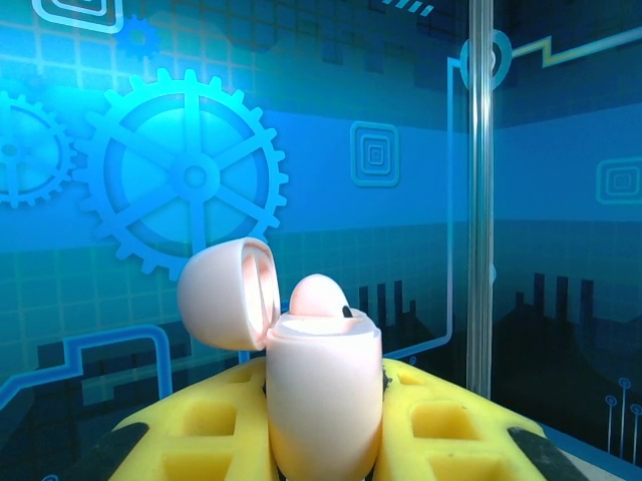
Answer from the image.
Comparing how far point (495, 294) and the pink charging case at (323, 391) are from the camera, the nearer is the pink charging case at (323, 391).
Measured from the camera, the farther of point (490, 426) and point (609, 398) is point (609, 398).
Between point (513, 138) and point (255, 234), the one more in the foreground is point (255, 234).
